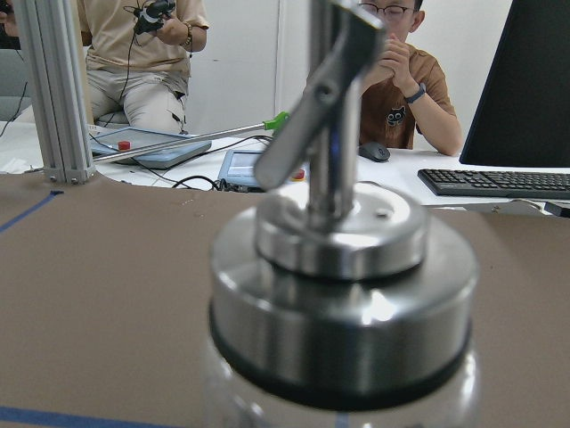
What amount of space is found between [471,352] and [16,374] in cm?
35.0

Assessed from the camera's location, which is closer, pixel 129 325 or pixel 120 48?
pixel 129 325

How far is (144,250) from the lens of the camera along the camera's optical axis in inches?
18.16

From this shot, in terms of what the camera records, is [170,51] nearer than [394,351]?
No

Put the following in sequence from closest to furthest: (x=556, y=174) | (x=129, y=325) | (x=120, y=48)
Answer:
(x=129, y=325)
(x=556, y=174)
(x=120, y=48)

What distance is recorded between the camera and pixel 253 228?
186 millimetres

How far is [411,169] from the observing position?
109.1cm

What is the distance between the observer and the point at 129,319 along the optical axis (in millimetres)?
356

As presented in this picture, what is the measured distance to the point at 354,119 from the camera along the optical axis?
0.521ft

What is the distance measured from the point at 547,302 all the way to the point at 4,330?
0.497 metres

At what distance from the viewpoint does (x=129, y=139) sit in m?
1.118

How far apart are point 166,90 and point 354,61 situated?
1.534 meters

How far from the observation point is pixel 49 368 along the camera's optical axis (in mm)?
303

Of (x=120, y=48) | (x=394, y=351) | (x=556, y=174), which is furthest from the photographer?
(x=120, y=48)

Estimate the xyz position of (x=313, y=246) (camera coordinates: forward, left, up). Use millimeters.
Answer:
(157, -11, -13)

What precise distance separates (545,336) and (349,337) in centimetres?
30.7

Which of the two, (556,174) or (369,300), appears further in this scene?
(556,174)

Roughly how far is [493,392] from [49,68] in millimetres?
613

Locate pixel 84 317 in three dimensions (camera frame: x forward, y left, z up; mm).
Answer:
(355, 174, -91)

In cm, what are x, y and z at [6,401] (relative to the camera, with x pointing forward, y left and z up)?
(27.5, 18.8, -12.7)

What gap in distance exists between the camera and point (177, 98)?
1.568 m

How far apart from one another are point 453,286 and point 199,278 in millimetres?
292

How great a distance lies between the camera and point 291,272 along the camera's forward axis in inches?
6.51
